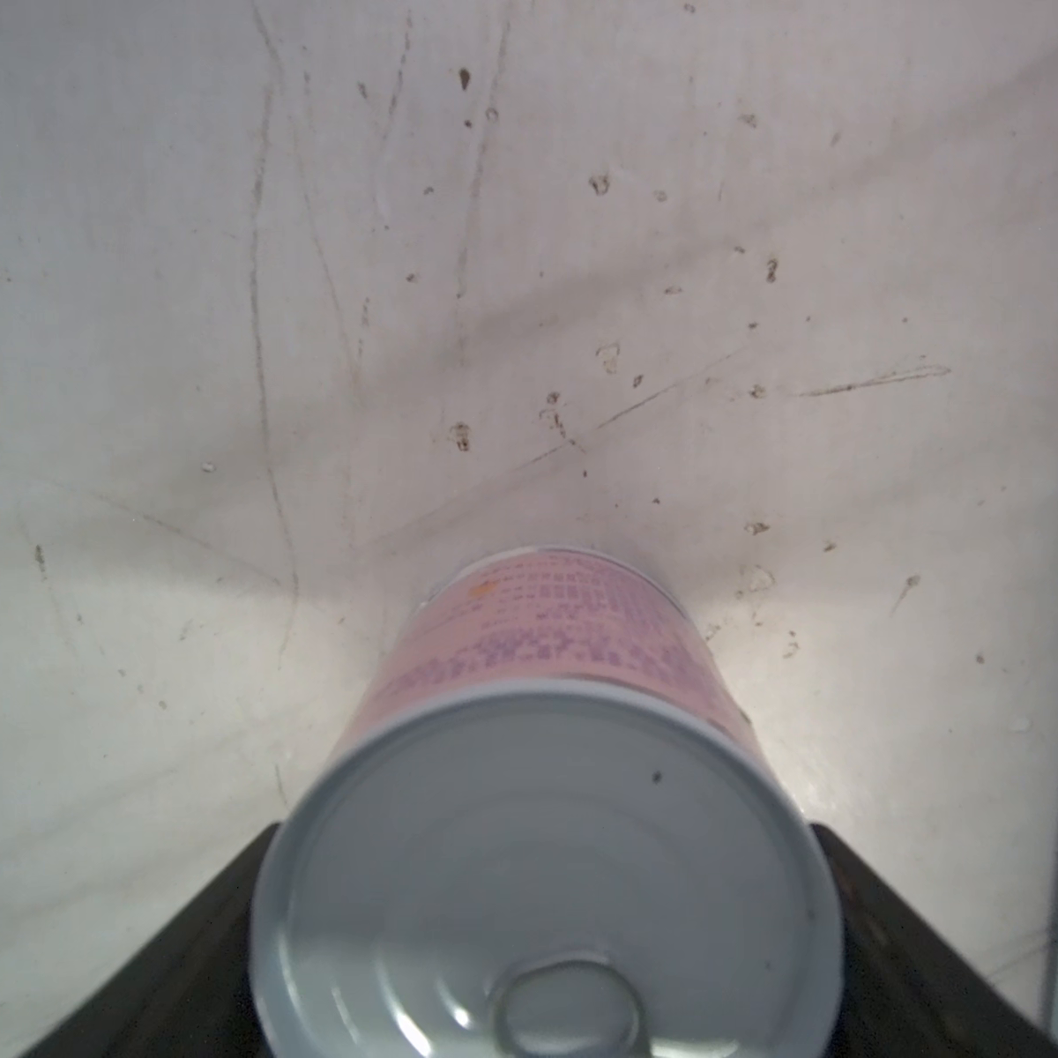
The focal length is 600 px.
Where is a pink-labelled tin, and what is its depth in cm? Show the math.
Position in the image: (546, 875)
Edges: (299, 802), (791, 802)
Span in pixels = 791 − 299 = 492 px
Real span ≈ 5.9 cm
Distance = focal length × real span ÷ span in pixels = 600 × 5.9 ÷ 492 = 7.2 cm
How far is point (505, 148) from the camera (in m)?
0.113
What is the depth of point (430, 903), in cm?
7.5
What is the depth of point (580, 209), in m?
0.115
